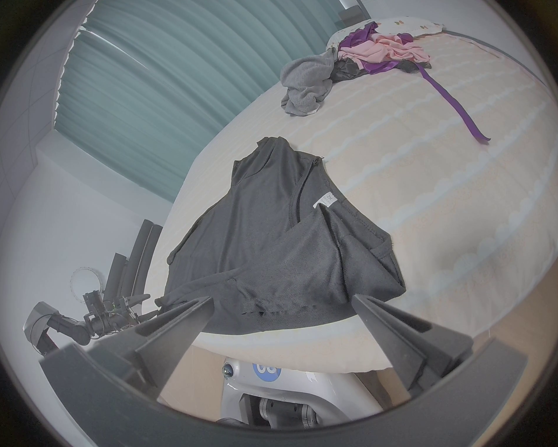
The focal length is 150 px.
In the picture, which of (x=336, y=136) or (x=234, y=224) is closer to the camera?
(x=336, y=136)

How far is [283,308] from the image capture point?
0.161 metres

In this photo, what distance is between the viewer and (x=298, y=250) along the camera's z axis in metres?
0.190

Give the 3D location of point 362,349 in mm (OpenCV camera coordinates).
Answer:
(79, 119, 107)

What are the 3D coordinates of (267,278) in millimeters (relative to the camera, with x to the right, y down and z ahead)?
(-15, 73, 197)

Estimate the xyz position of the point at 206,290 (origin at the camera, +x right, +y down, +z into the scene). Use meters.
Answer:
(-0.147, 0.134, 0.274)

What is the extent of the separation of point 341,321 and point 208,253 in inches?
11.80

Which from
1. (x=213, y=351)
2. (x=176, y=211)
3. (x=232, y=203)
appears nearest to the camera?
(x=213, y=351)

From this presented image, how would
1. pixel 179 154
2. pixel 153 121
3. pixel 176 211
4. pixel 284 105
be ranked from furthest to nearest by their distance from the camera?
pixel 179 154 → pixel 153 121 → pixel 176 211 → pixel 284 105

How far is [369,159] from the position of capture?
0.612 ft

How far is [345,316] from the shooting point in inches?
4.92

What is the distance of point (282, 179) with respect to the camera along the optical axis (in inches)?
10.42

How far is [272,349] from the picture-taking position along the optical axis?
15.7 cm

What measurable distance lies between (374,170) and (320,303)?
17.7 centimetres

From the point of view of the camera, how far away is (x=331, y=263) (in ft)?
0.517

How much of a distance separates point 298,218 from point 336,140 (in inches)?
6.30

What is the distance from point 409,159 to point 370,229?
0.110 m

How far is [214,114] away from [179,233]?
1.454m

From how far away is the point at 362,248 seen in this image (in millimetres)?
143

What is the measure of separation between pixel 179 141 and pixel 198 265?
1.942 m

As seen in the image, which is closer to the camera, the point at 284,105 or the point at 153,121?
the point at 284,105

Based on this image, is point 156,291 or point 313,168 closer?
point 313,168

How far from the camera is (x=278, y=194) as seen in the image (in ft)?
0.859
